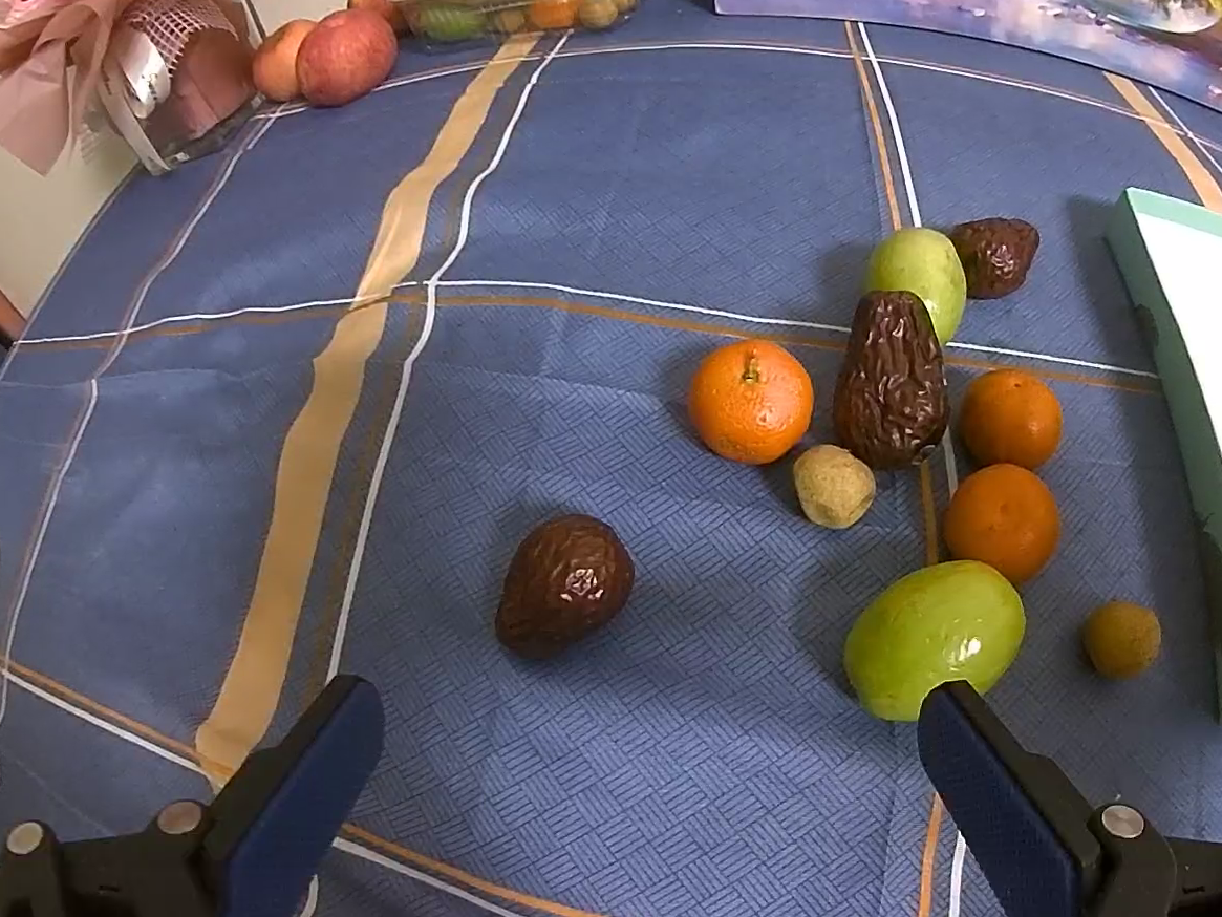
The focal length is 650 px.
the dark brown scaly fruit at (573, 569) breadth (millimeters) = 42
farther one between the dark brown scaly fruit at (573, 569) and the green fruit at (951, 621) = dark brown scaly fruit
